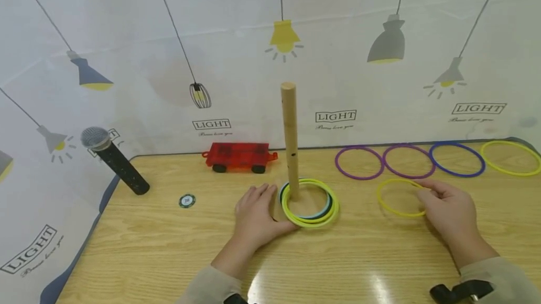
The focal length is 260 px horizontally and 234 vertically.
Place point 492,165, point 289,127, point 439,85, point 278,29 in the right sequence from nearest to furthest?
point 289,127
point 278,29
point 439,85
point 492,165

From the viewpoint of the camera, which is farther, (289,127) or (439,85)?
(439,85)

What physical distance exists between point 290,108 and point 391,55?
0.275 metres

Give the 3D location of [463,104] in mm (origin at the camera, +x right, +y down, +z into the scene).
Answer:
(405, -112, 576)

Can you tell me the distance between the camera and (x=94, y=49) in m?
0.469

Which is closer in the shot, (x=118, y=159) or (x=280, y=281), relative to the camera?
(x=280, y=281)

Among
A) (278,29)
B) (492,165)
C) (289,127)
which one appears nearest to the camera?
(289,127)

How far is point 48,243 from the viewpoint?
45.8 cm

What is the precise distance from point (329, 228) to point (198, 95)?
0.413 m

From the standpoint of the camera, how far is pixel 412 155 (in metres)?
0.647

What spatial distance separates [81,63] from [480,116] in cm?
84.0

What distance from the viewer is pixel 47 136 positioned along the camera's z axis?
489mm

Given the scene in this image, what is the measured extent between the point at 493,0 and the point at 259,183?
1.773 ft

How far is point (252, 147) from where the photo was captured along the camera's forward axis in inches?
25.94

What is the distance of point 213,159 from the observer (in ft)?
2.124

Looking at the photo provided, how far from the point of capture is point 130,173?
589mm

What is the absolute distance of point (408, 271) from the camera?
48.1cm

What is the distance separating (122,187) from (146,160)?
0.106 m

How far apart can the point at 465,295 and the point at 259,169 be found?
1.406 feet

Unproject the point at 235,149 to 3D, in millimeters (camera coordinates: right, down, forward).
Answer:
(-91, -7, 666)

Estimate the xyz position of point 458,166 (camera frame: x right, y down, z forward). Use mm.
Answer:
(417, 36, 614)

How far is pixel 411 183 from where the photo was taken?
0.543 m

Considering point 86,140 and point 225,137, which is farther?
point 225,137
